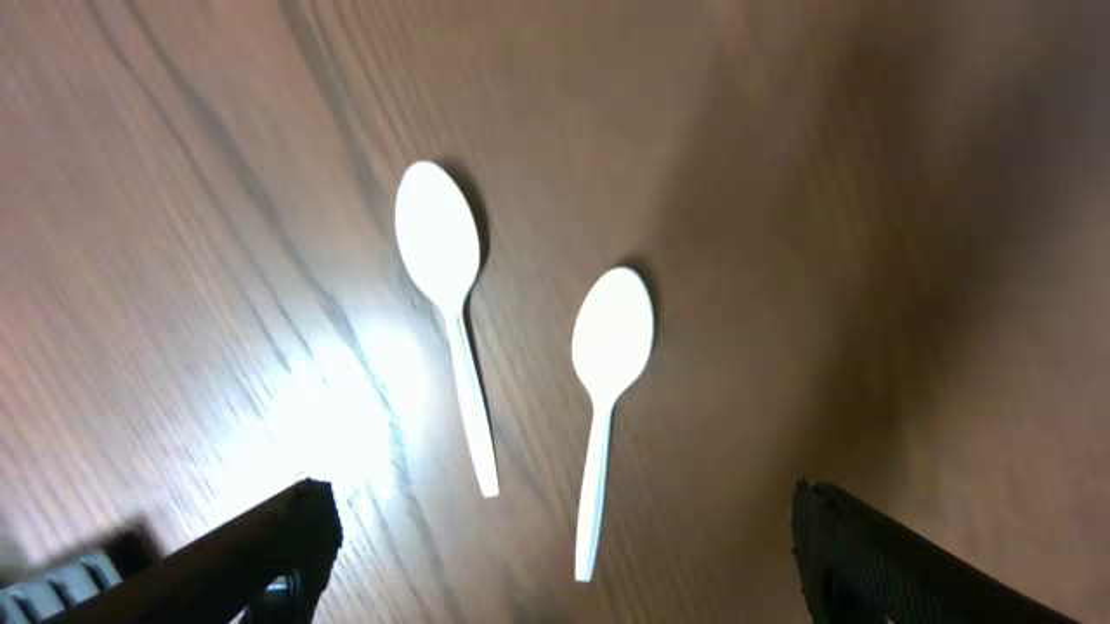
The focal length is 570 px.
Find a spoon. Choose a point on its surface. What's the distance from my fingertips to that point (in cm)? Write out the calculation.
Where the fingertips would meet: pixel (553, 512), depth ~ 9.5 cm
Spoon: pixel (437, 233), depth ~ 26.9 cm
Ahead = object depth - fingertip depth = 26.9 - 9.5 = 17.4 cm
Right of the fingertips ~ -5.7 cm
Down from the fingertips ~ -7.2 cm
Total distance = sqrt(ahead**2 + right**2 + down**2) = sqrt(17.4**2 + (-5.7)**2 + (-7.2)**2) = 19.7 cm
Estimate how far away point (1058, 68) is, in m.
0.270
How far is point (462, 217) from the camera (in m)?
0.267
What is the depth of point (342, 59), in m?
0.264
